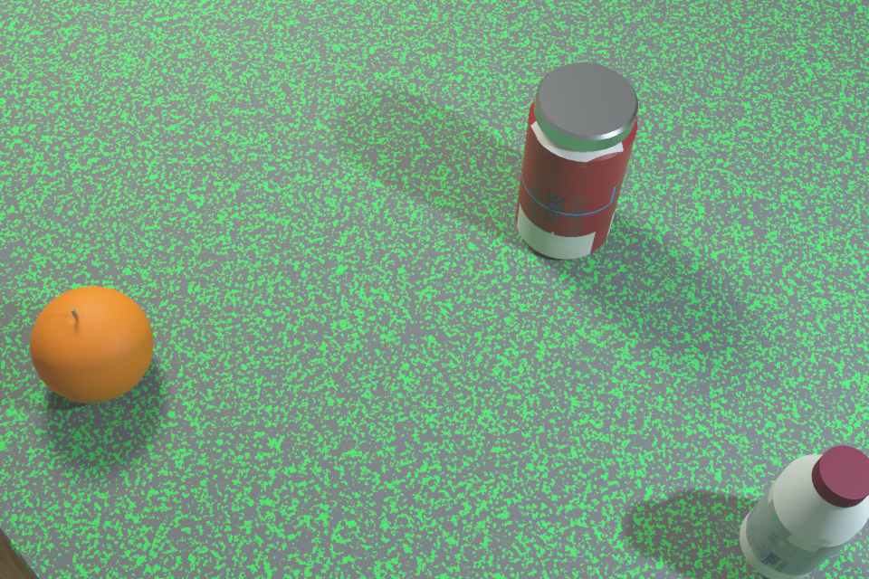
Query: Based on this photo, what's the distance between the bottle at x=807, y=513 and the surface at x=532, y=136 in cm? Leave out the unit.
Result: 28.2
Query: Give the depth of the bottle at x=807, y=513 relative to the camera. Use cm. Leave out the unit.
Result: 55.6
Query: What depth would a depth sensor at the camera report for the surface at x=802, y=463 in cm? Leave out the unit.
Result: 57.1
Query: how far away is the jar at x=575, y=158 from the surface at x=597, y=233
Use cm. Leave out the unit.
Result: 9.6
Query: Is the separation between the jar at x=575, y=158 and the camera under 100 centimetres? Yes or no?
Result: yes
Query: Which is farther from the spot the photo was taken from, the surface at x=821, y=525 or the surface at x=532, y=136?
Result: surface at x=532, y=136
Query: Estimate how far from the lens the surface at x=522, y=216 is. Use cm. Leave out the unit.
Result: 73.7
